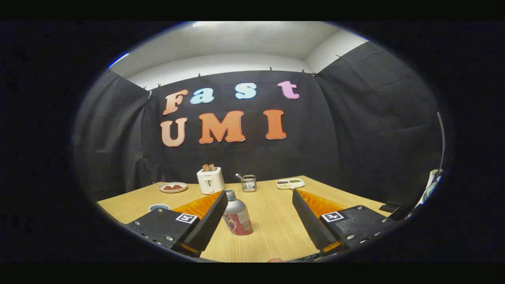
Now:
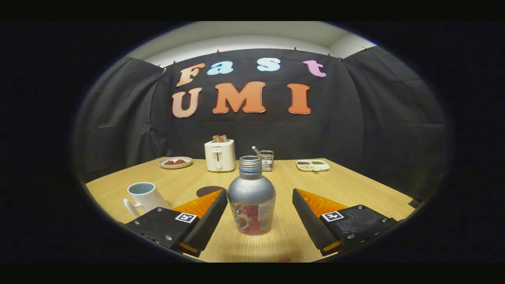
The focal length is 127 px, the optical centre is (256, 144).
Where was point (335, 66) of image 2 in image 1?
[309, 84]
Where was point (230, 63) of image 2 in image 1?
[211, 90]
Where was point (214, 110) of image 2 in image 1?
[200, 140]
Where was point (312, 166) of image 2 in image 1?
[289, 184]
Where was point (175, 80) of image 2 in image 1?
[161, 107]
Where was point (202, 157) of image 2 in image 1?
[196, 182]
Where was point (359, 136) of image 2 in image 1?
[335, 150]
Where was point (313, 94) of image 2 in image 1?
[287, 117]
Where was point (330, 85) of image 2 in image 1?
[303, 105]
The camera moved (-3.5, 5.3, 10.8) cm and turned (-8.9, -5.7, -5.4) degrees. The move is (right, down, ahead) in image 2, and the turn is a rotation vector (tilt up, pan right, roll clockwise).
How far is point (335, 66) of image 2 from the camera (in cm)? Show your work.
Match in image 1: (309, 84)
Lens distortion: too large to triangulate
Estimated depth ≈ 65.6 cm
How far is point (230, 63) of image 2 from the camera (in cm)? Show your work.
Match in image 1: (211, 90)
Lens distortion: too large to triangulate
Estimated depth ≈ 75.3 cm
